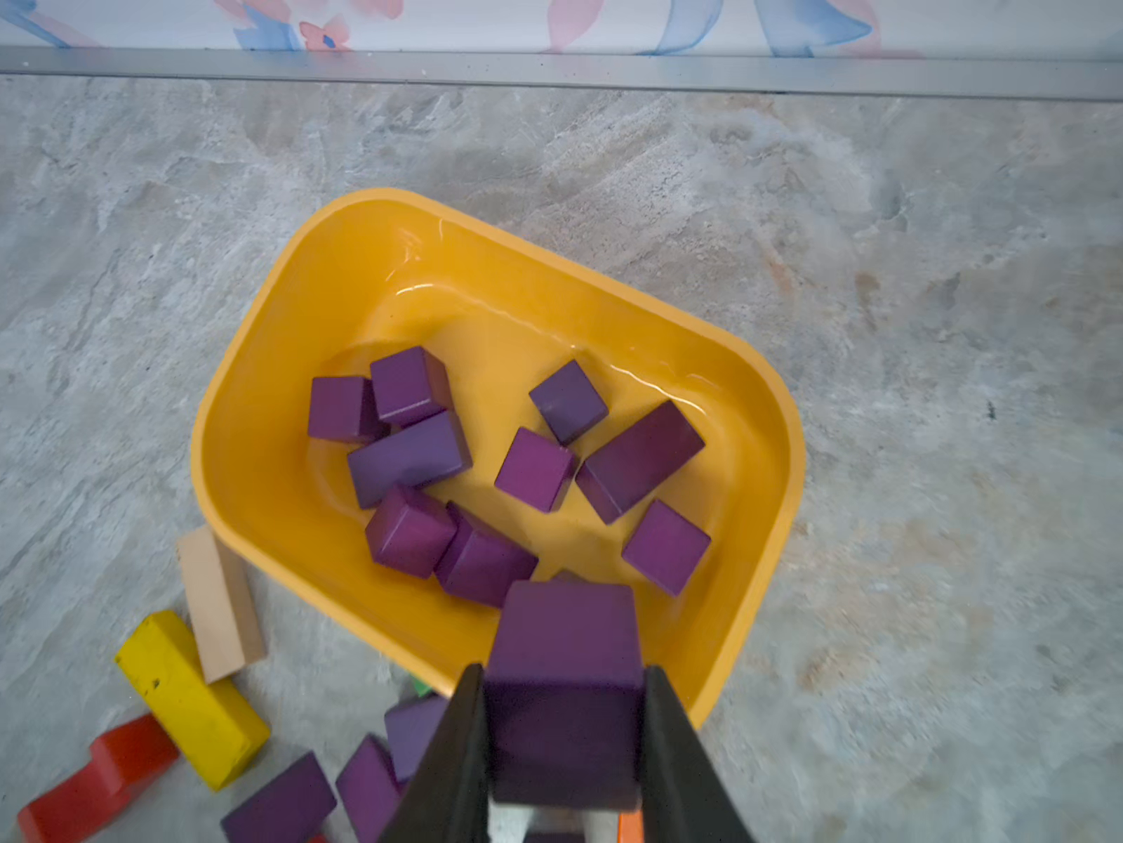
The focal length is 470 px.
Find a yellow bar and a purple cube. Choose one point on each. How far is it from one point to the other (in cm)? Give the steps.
Yellow bar: pixel (216, 730), depth ≈ 22.2 cm
Purple cube: pixel (651, 449), depth ≈ 21.1 cm
Difference in the image plane ≈ 23.7 cm
Depth difference = 22.2 − 21.1 = 1.1 cm
Straight-line distance = √(difference in the image plane² + depth difference²) = √(23.7² + 1.1²) = 23.7 cm
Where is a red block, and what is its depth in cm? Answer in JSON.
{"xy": [132, 753], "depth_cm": 22.3}
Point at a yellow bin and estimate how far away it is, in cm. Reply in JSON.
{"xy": [394, 273], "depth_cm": 25.2}
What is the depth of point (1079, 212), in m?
0.229
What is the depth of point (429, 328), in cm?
25.3
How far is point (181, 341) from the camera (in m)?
0.276
